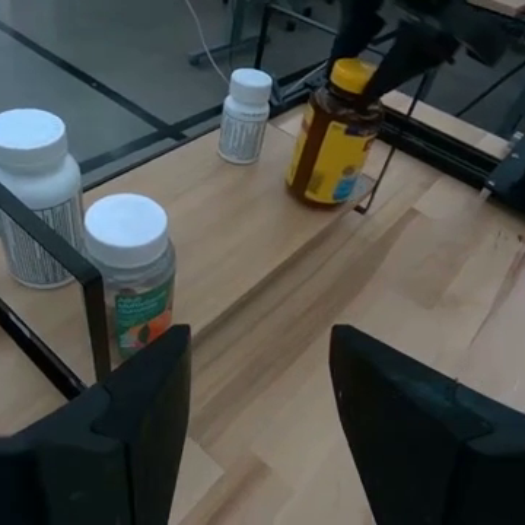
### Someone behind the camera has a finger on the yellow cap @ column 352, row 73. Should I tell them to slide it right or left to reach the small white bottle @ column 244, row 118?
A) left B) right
A)

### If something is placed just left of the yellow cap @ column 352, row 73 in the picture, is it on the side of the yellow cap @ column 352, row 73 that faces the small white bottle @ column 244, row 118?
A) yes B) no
A)

